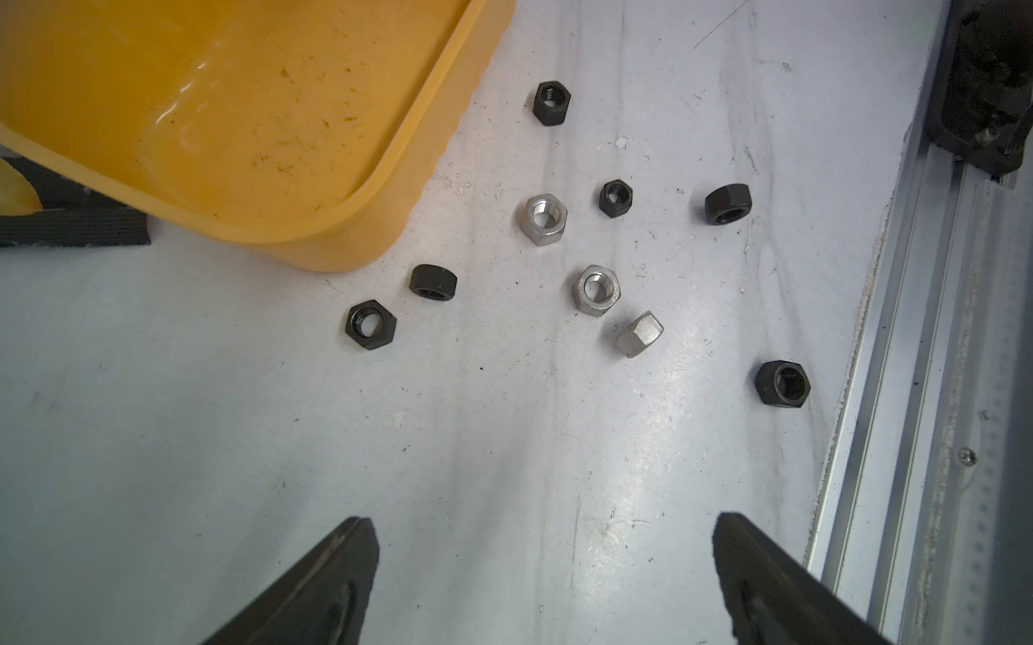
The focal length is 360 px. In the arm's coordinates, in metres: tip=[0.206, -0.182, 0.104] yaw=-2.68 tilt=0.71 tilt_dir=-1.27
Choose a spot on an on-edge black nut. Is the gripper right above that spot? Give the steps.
On-edge black nut: at (432, 283)
Going straight down, the gripper lands at: (506, 473)
Offset right in the image ≈ -0.038 m
Offset up in the image ≈ 0.085 m
Image right, in the arm's axes = (cos(yaw), sin(yaw)) = (cos(-2.68), sin(-2.68)) = (-0.895, -0.445)
Image up, in the arm's axes = (-sin(yaw), cos(yaw)) = (0.445, -0.895)
Move = offset right × image right + offset up × image up = -0.038 × (-0.895, -0.445) + 0.085 × (0.445, -0.895) = (0.072, -0.059) m
Target = tip + move = (0.206, -0.182) + (0.072, -0.059) = (0.278, -0.241) m
Distance to move = √(0.072² + (-0.059)²) = 0.093 m
Lined up (within 0.02 m)? 0.093 ≥ 0.02, so no
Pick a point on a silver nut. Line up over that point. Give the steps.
Silver nut: at (597, 287)
Going straight down, the gripper lands at: (506, 473)
Offset right in the image ≈ 0.050 m
Offset up in the image ≈ 0.092 m
Image right, in the arm's axes = (cos(yaw), sin(yaw)) = (cos(-2.68), sin(-2.68)) = (-0.895, -0.445)
Image up, in the arm's axes = (-sin(yaw), cos(yaw)) = (0.445, -0.895)
Move = offset right × image right + offset up × image up = 0.050 × (-0.895, -0.445) + 0.092 × (0.445, -0.895) = (-0.004, -0.105) m
Target = tip + move = (0.206, -0.182) + (-0.004, -0.105) = (0.202, -0.287) m
Distance to move = √((-0.004)² + (-0.105)²) = 0.105 m
Lined up before the move (within 0.02 m)? 0.105 ≥ 0.02, so no
